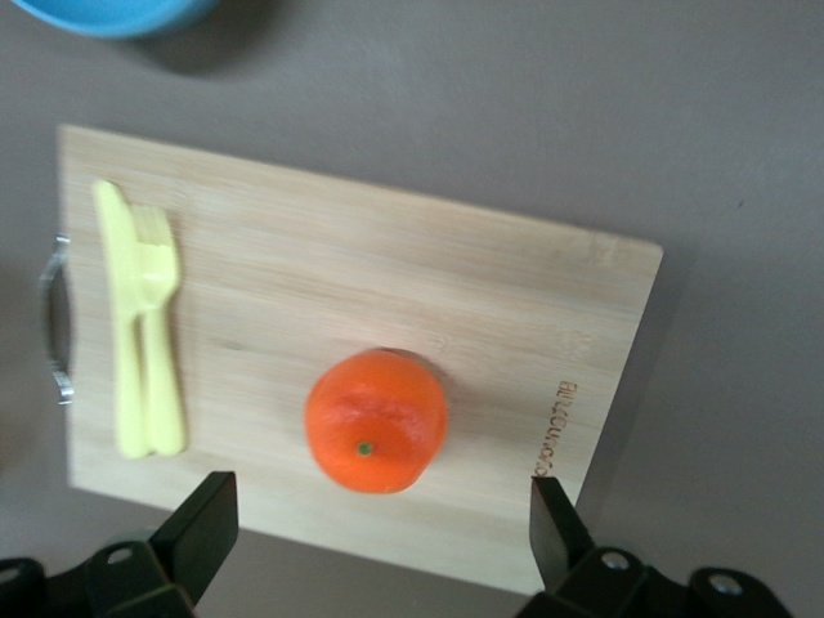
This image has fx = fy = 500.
For the fingers to point straight at the orange, how much horizontal and vertical travel is needed?
0.9 cm to the left, 0.4 cm up
How much farther forward along the tool axis is the orange than the fingertips?
8.0 cm
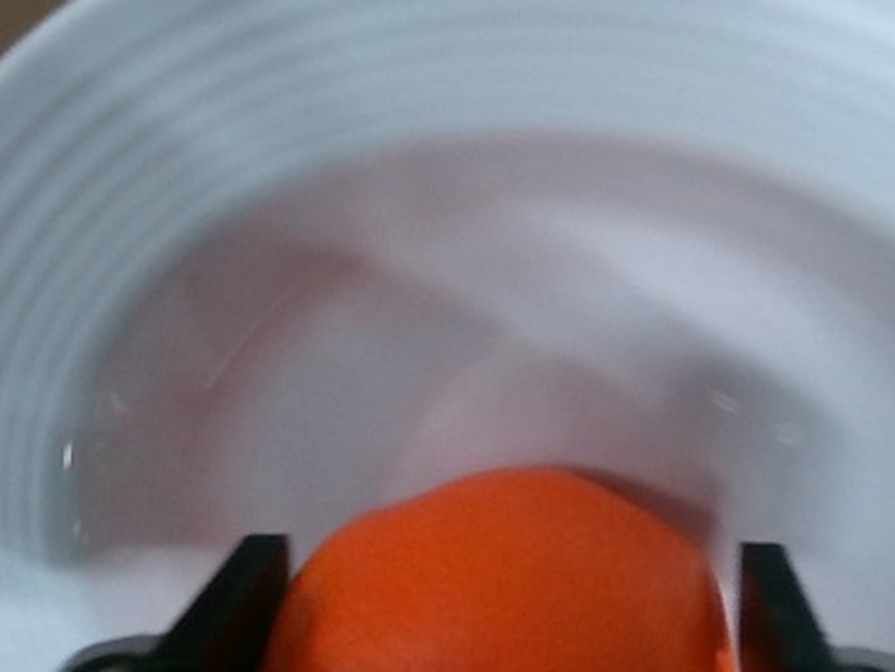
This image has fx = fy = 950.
For the fingers to point straight at the plate @ (x=589, y=20), how much horizontal and vertical travel is needed?
1.2 cm to the right, 9.4 cm up
